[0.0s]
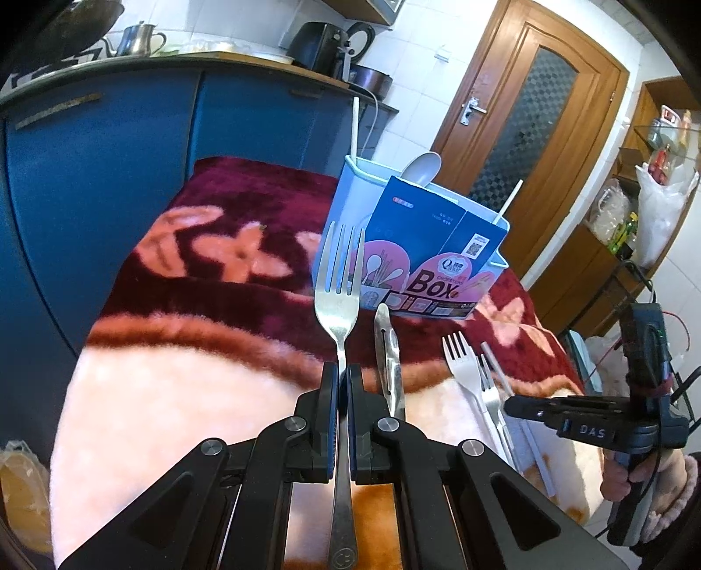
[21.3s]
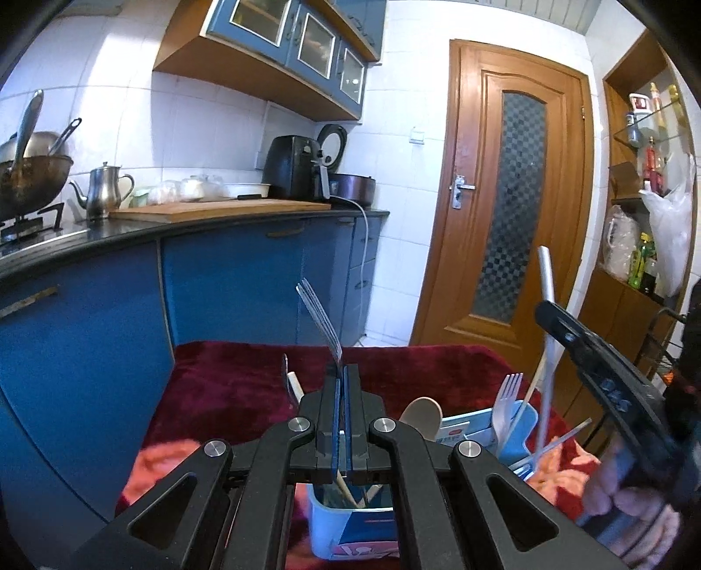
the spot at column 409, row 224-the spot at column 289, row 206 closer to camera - The spot at column 289, row 206
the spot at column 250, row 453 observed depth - 3 inches
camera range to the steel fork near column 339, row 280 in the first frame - 6 inches
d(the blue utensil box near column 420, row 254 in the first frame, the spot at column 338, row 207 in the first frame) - 3 inches
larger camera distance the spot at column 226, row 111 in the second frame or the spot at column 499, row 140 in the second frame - The spot at column 499, row 140 in the second frame
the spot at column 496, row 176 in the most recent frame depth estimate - 44 inches
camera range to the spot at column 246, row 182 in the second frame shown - 44 inches
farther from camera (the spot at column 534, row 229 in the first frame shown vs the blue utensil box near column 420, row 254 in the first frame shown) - The spot at column 534, row 229 in the first frame shown
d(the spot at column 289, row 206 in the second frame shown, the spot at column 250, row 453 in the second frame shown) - 27 inches
